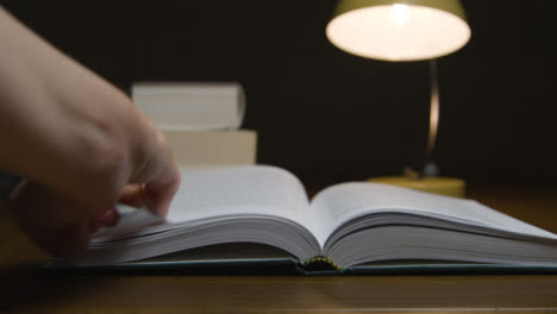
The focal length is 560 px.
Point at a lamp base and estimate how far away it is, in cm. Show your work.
Position in the image: (426, 184)
Edge pixels: (369, 179), (464, 188)
Span in pixels = √((464 - 369)² + (188 - 179)²) = 95 px
Real span ≈ 11.8 cm
Distance from the camera = focal length · real span / span in pixels = 560 · 11.8 / 95 = 69.6 cm
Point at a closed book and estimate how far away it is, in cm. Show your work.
Position in the image: (192, 105)
Edge pixels: (132, 99), (244, 108)
Span in pixels = √((244 - 132)² + (108 - 99)²) = 112 px
Real span ≈ 14.8 cm
Distance from the camera = focal length · real span / span in pixels = 560 · 14.8 / 112 = 74.0 cm
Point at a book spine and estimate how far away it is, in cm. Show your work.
Position in the image: (319, 264)
Edge pixels: (302, 264), (339, 268)
Span in pixels = √((339 - 302)² + (268 - 264)²) = 37 px
Real span ≈ 2.6 cm
Distance from the camera = focal length · real span / span in pixels = 560 · 2.6 / 37 = 39.4 cm
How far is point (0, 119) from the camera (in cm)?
26.3
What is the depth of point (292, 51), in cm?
109.0
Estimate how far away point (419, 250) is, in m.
0.403
